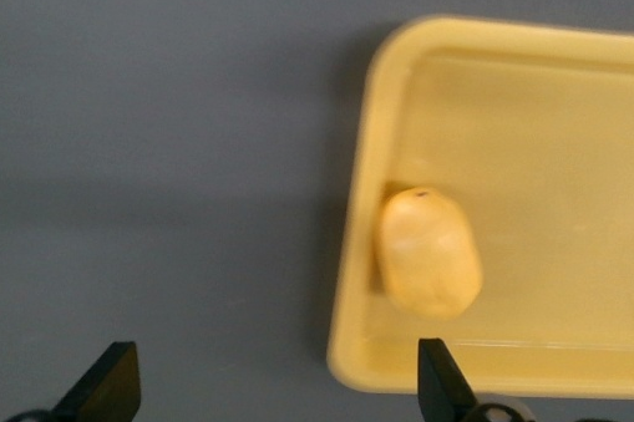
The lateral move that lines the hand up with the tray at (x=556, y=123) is 6.4 inches to the right.
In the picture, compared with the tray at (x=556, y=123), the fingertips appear lower.
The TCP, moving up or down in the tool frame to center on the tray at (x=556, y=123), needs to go 3.6 inches up.
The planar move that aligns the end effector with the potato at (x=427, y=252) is 3.1 inches to the right and 0.6 inches up.
